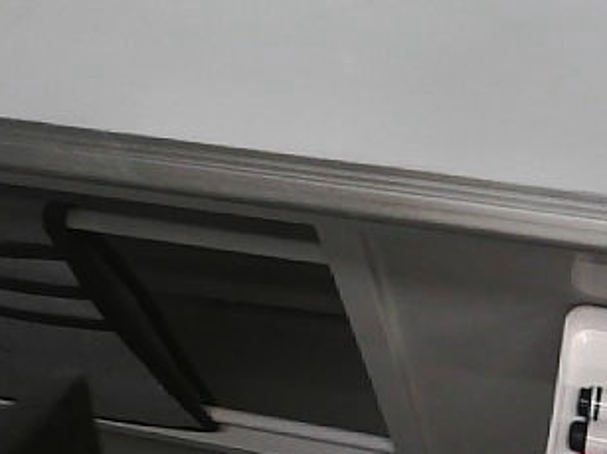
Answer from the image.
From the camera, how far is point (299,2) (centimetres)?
Point (299,2) lies at roughly 30.7 centimetres from the camera.
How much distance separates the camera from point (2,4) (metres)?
Point (2,4) appears at a camera distance of 0.347 metres.
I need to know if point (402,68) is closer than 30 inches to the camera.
Yep
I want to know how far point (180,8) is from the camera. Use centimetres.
Point (180,8) lies at roughly 32.3 centimetres from the camera.
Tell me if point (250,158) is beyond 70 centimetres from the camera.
Nope
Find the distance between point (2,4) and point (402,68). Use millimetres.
Measured in 3D, the distance from point (2,4) to point (402,68) is 142 millimetres.
